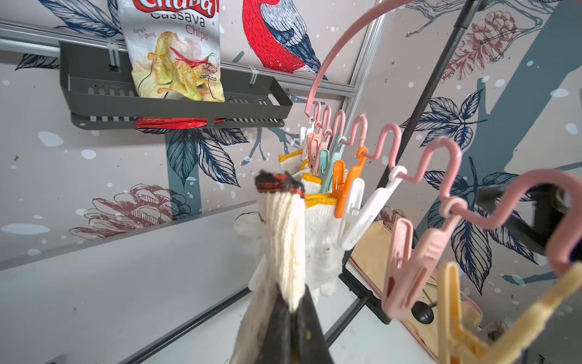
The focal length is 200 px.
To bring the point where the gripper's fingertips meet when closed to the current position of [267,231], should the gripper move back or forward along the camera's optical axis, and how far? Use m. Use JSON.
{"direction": "back", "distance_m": 0.019}

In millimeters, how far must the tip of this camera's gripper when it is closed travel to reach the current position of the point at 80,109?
379

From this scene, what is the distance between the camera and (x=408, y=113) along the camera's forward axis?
68.5 centimetres

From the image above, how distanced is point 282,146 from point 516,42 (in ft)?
2.222

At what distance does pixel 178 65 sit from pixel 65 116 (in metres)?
0.276

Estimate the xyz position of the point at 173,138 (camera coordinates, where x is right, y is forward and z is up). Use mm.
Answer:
(-314, 550, 100)

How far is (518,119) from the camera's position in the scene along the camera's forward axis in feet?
1.632

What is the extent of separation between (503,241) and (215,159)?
0.852 metres

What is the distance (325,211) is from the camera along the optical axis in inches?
9.47

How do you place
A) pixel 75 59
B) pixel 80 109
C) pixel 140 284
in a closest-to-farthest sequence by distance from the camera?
pixel 80 109 → pixel 75 59 → pixel 140 284

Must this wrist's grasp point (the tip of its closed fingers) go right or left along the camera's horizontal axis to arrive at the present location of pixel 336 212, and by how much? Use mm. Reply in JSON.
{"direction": "right", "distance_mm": 55}

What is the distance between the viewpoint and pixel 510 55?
491 mm

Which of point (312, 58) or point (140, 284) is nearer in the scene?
point (140, 284)

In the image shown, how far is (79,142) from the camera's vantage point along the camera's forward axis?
1.435 ft

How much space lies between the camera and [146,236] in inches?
21.72

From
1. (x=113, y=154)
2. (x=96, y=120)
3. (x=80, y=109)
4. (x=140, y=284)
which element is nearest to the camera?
(x=80, y=109)

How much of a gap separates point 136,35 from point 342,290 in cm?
67.5

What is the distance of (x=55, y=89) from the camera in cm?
38.2

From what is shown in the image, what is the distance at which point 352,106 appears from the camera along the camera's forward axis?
829 millimetres

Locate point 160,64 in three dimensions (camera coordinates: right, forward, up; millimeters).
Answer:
(-222, 352, 182)

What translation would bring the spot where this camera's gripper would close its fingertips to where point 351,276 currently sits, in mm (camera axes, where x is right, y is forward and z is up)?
(171, 473, -205)

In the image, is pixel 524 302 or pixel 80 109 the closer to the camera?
pixel 80 109

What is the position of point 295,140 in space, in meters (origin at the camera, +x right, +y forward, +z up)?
(0.022, 0.834, 0.141)

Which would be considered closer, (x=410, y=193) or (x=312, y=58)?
(x=312, y=58)

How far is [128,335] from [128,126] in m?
0.355

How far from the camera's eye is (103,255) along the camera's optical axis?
0.484 m

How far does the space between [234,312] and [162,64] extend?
47.9cm
